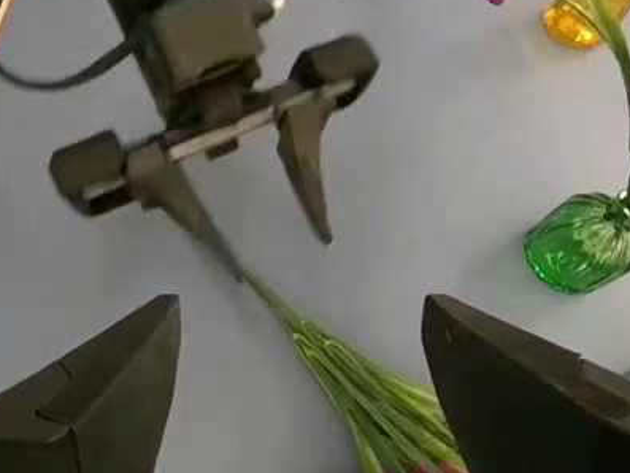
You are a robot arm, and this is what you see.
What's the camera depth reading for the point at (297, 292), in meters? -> 0.369 metres
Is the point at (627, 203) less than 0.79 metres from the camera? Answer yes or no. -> yes
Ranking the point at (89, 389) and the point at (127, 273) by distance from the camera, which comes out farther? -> the point at (127, 273)
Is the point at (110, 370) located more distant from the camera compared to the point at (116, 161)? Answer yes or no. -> no
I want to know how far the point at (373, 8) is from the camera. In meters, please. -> 0.526 metres
